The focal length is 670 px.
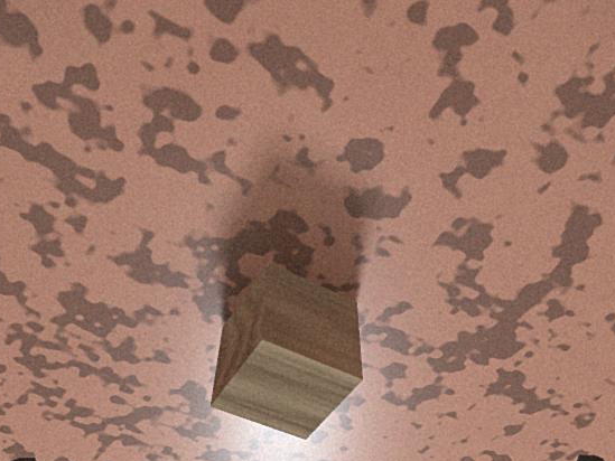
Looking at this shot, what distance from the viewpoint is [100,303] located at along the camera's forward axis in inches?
6.71

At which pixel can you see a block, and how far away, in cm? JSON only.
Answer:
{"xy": [288, 354], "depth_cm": 14.4}

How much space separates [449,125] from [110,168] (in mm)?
73

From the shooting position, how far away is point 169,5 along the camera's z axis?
0.125 meters

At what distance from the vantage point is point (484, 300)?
0.555 ft

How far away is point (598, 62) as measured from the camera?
130 millimetres

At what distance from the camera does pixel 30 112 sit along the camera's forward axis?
0.139m

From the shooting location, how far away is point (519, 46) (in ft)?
0.422

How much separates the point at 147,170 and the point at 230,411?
0.191ft

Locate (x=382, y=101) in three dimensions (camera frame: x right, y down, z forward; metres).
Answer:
(0.015, -0.027, 0.136)

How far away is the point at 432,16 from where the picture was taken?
12.5 cm

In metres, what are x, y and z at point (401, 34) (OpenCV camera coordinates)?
(0.018, -0.038, 0.128)

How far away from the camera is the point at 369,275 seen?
164 mm
